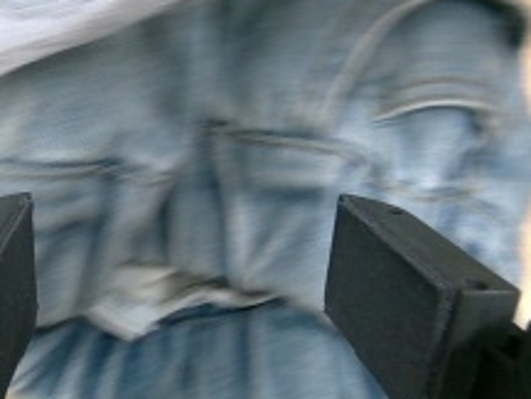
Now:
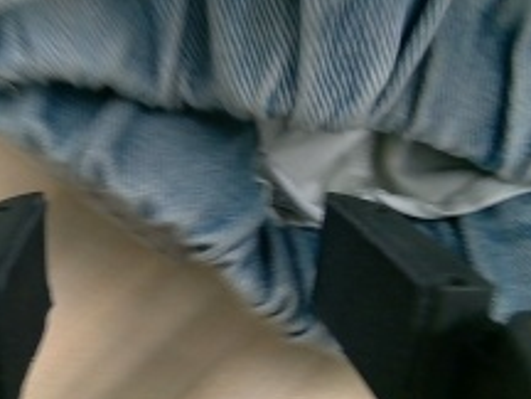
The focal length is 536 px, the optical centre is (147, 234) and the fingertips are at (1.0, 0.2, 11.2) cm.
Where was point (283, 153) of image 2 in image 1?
[194, 254]
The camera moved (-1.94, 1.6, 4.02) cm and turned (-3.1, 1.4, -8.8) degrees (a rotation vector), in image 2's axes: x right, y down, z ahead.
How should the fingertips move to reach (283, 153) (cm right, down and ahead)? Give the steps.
In image 1: (194, 254)
Lens distortion: small
With the camera's turn undone = (194, 254) rotated by (3.1, -1.4, 8.8) degrees = (179, 231)
Parallax in x = 179 − 283 = -104 px
Pixels from centre = 179 − 147 = 32 px
Depth = (focal length × move right − pixels from centre × move ahead) ÷ parallax = (536 × (-1.94) − 32 × 4.02) ÷ (-104) = (-1039.84 − 128.64) ÷ (-104) = -1168.48 ÷ (-104) = 11.2 cm
Right of the camera = (x − centre x) × depth ÷ focal length = (283 − 147) × 11.2 ÷ 536 = 2.8 cm
Down from the camera = (y − centre y) × depth ÷ focal length = (153 − 234) × 11.2 ÷ 536 = -1.7 cm
From the fingertips = (right, down, depth) − fingertips = (2.8, -1.7, 11.2) − (1.0, 0.2, 11.2) = (1.8, -1.9, 0.0) cm
Would the fingertips close on that exact spot? maybe
